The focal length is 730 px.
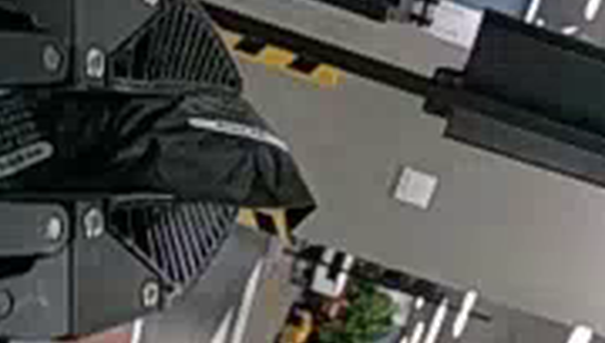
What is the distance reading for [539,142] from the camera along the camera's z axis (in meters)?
1.607

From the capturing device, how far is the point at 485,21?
161.5 centimetres

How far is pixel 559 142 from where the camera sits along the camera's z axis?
1568mm

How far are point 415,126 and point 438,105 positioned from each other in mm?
800

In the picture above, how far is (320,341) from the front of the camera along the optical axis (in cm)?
1002.6

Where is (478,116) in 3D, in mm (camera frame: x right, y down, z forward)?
(393, -124, 1588)

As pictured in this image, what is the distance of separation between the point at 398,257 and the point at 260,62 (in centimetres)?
83.5

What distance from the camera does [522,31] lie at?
1613 mm

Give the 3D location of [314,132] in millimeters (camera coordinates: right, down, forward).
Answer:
(49, -132, 2518)

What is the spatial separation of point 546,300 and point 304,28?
1.292 meters

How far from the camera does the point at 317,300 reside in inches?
389.47

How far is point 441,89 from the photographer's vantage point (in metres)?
1.564

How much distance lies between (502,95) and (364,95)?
85.4 centimetres

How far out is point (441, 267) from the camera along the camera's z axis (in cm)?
260.2

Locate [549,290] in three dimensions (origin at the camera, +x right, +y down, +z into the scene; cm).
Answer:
(88.9, 43.7, 253.4)

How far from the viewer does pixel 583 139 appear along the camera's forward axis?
5.105 ft
